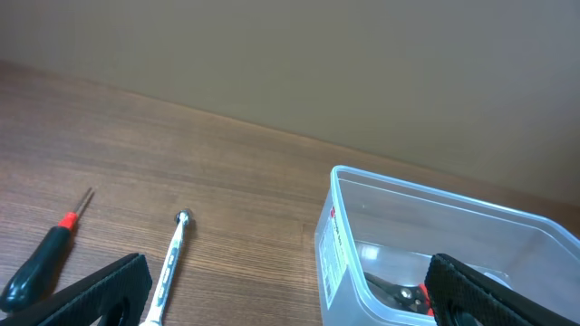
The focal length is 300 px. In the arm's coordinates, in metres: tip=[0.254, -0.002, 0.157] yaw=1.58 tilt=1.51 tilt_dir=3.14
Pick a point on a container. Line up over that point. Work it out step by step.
Container: pixel (337, 237)
Spot straight below the gripper: below the image
Gap right in the image ≈ 0.071 m
Gap up in the image ≈ 0.129 m
Image right, in the arm's axes = (cos(yaw), sin(yaw)) = (cos(1.58), sin(1.58)) = (-0.009, 1.000)
Image up, in the arm's axes = (-sin(yaw), cos(yaw)) = (-1.000, -0.009)
Move = gap right × image right + gap up × image up = 0.071 × (-0.009, 1.000) + 0.129 × (-1.000, -0.009) = (-0.130, 0.070) m
Target = tip + move = (0.254, -0.002) + (-0.130, 0.070) = (0.124, 0.068) m
Distance to move = √((-0.130)² + 0.070²) = 0.148 m
Lined up before the move (within 0.02 m)? 0.148 ≥ 0.02, so no
